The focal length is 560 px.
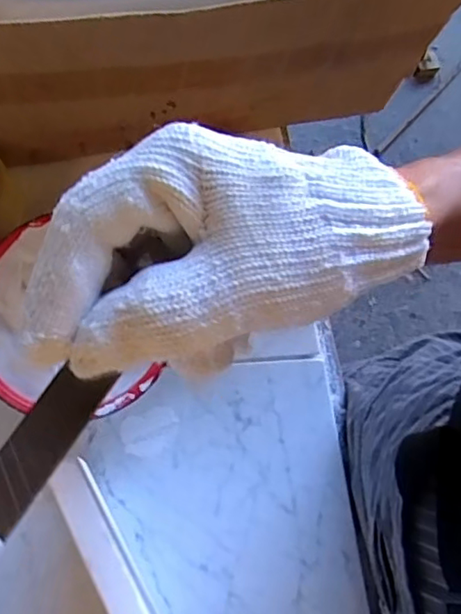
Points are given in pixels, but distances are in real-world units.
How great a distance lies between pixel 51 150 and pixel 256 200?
0.390 metres

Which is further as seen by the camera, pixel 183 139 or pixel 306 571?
pixel 306 571

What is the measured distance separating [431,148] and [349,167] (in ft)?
4.711

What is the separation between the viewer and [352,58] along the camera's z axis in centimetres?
45.1

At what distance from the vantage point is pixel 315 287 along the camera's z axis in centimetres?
17.3

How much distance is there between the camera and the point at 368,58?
455 mm

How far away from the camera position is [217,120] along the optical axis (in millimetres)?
501

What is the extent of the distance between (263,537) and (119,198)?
0.377 metres

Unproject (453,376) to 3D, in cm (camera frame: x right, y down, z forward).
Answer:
(15.5, 4.5, 43.6)

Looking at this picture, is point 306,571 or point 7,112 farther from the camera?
point 306,571

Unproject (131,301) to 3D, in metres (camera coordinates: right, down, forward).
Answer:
(-0.030, -0.002, 0.164)

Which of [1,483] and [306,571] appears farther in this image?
[306,571]

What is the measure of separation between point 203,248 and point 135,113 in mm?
331

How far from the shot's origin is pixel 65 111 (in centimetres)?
43.1

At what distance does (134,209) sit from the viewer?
0.167 meters

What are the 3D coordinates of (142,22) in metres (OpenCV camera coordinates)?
(-0.058, -0.190, 0.343)

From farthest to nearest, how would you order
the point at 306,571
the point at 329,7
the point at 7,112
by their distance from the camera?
the point at 306,571
the point at 7,112
the point at 329,7

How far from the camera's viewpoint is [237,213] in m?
0.169

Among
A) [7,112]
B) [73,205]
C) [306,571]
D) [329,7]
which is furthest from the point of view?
[306,571]

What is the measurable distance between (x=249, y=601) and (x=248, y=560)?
2.6cm

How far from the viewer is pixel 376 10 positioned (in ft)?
1.301

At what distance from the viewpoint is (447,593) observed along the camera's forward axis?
1.206 feet

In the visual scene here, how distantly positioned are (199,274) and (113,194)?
0.036 meters
